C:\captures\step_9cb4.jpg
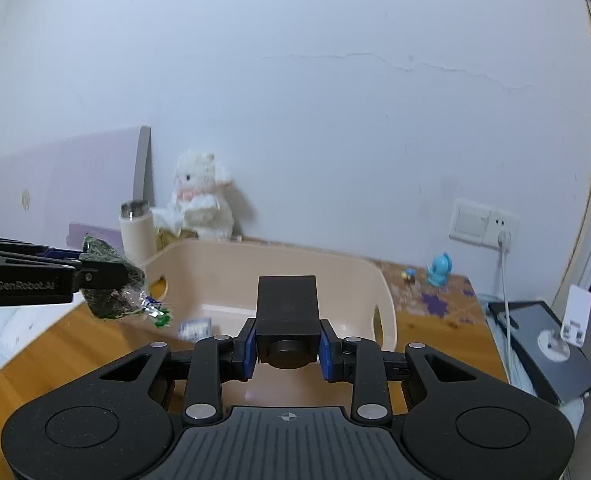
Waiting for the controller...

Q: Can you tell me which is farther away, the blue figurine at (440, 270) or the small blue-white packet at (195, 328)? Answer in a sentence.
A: The blue figurine is more distant.
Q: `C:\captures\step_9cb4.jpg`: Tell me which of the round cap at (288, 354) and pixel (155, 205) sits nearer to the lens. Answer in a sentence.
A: The round cap at (288, 354) sits closer.
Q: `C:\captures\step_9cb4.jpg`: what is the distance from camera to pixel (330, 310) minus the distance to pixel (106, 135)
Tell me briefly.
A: Looks like -10.4 in.
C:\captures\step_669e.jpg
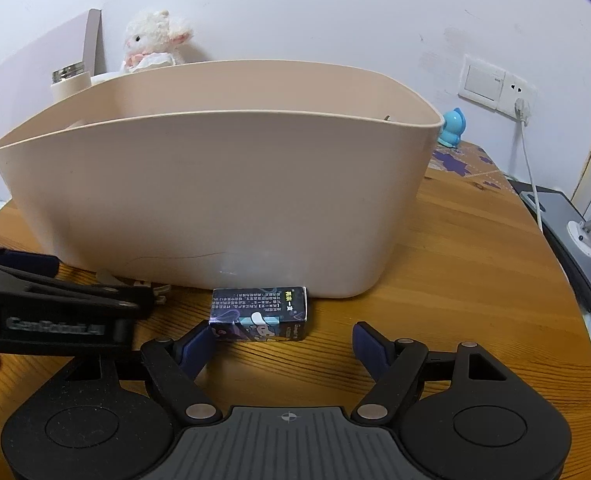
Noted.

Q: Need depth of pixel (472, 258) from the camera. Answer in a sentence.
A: It's about 8.9 in away.
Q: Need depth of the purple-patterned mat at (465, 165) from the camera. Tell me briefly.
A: 15.2 in from the camera.
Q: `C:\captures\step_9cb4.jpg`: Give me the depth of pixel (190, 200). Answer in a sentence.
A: I'd say 24.0 in.
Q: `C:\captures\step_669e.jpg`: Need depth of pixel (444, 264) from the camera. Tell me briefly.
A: Maybe 8.5 in.
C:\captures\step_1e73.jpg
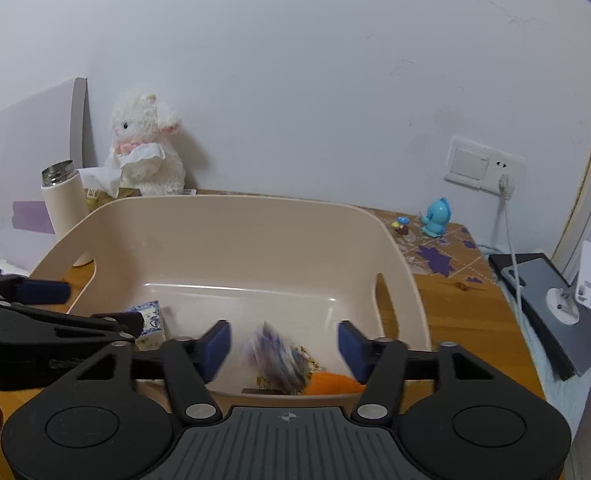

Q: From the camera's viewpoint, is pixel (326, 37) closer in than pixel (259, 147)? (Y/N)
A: Y
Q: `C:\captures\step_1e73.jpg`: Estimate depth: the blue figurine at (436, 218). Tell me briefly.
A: Somewhere near 18.6 in.
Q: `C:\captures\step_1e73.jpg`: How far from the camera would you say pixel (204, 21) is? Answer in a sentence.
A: Pixel (204, 21) sits about 16.0 in away.
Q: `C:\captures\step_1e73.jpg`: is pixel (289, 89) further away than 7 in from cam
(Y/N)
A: Y
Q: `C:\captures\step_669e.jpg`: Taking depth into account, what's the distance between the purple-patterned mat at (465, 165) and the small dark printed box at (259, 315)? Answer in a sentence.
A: It's about 16.0 in.
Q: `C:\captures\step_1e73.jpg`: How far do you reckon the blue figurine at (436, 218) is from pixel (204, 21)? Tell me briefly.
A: About 22.0 in.
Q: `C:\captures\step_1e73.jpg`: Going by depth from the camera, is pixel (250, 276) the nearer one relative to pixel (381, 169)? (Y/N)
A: Y
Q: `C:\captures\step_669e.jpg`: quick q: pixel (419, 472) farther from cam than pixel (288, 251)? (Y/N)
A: N
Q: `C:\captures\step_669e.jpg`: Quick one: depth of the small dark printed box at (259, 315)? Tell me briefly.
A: Estimated at 5.4 in.
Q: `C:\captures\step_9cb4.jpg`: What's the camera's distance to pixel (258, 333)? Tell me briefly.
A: Roughly 4.7 in.
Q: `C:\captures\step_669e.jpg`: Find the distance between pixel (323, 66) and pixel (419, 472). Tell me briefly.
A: Straight line: 11.9 in.
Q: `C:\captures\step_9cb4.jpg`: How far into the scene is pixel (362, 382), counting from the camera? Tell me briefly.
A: Approximately 2.7 in.
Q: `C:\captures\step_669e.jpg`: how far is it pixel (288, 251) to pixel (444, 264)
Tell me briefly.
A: Roughly 5.7 in in a straight line.
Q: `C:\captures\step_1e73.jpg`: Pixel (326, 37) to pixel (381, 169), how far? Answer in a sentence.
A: I get 10.4 in.
